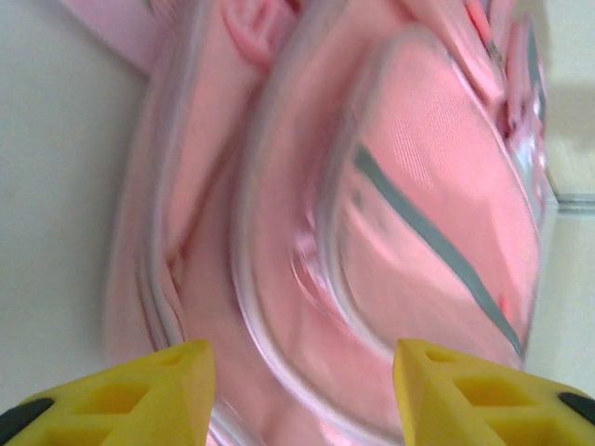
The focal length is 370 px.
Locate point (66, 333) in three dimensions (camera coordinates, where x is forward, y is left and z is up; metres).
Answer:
(0.159, 0.102, -0.049)

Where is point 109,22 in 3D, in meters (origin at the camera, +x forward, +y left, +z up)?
(0.162, 0.084, 0.089)

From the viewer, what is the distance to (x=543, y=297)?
73.0cm

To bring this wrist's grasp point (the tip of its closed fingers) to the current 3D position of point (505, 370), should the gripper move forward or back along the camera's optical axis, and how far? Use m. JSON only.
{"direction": "back", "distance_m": 0.022}

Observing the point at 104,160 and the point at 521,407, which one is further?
the point at 104,160

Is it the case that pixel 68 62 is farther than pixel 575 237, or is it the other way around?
pixel 575 237

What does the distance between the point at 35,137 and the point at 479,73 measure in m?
0.225

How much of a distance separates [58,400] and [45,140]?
4.83 inches

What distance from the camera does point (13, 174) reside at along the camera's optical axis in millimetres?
141

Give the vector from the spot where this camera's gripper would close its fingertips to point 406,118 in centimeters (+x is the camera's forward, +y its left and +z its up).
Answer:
(7.3, -4.8, 8.3)

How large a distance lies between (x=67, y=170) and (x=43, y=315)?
62 mm

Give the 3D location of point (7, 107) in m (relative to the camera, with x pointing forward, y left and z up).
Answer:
(0.141, 0.113, 0.045)

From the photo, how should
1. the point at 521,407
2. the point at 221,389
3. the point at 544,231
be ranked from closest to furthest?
the point at 521,407
the point at 221,389
the point at 544,231

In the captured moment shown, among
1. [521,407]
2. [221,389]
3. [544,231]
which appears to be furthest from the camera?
[544,231]

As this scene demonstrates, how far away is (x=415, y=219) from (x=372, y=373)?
0.071m

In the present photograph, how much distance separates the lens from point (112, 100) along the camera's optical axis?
0.540 ft

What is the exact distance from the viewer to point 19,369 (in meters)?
0.148

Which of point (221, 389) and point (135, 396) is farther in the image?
point (221, 389)

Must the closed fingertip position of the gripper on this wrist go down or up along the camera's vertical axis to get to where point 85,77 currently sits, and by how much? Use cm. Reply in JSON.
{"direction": "up", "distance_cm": 9.8}

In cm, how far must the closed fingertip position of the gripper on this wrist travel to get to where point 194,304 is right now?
6.0

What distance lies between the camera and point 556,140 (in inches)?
24.24

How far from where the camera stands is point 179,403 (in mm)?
70

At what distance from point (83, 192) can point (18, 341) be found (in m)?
0.066

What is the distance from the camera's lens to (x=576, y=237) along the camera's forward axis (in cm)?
74.0

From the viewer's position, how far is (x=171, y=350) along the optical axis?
0.276 feet

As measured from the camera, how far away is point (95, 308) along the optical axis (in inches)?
6.54
